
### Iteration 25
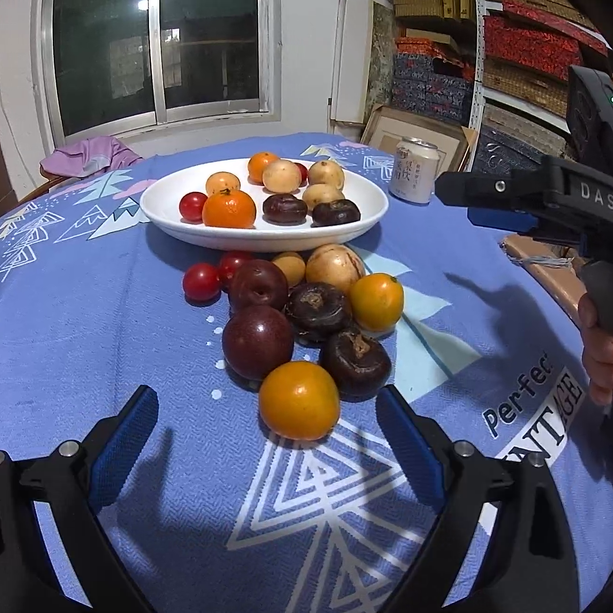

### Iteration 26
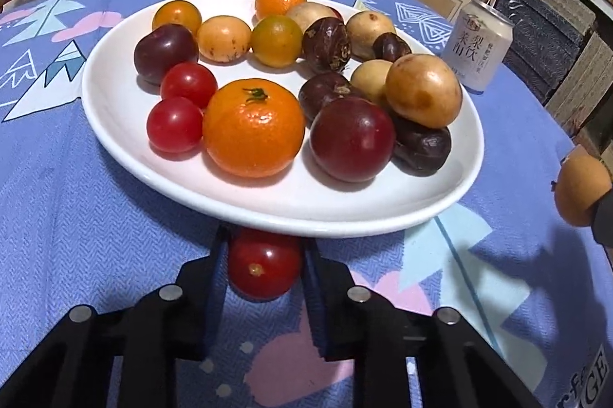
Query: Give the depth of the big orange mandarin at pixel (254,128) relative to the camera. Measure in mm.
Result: 113
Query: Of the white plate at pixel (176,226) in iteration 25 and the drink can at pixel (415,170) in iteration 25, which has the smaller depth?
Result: white plate
